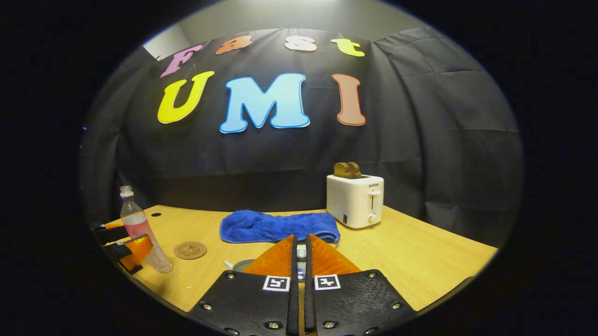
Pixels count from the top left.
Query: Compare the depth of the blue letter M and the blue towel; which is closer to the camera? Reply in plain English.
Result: Between the blue letter M and the blue towel, the one that comes first in depth is the blue towel.
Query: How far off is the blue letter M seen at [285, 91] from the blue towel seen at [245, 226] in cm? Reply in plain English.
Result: The blue towel seen at [245, 226] and the blue letter M seen at [285, 91] sit about 61.8cm from each other.
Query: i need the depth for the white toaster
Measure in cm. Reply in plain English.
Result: From the viewpoint of this photo, the white toaster is 37.7cm away.
